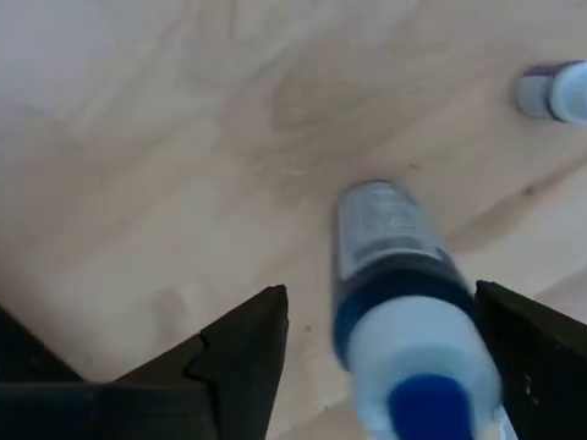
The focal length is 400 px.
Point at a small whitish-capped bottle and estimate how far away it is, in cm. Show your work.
Pixel: (582, 93)
Opposite edges: (581, 61), (581, 124)
Apparent size = 124 − 61 = 63 px
Actual size ≈ 1.8 cm
Depth = focal length × actual size / apparent size = 400 × 1.8 / 63 = 11.4 cm
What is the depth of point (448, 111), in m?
0.151
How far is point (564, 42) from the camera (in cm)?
14.5
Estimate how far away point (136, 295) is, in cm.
16.9
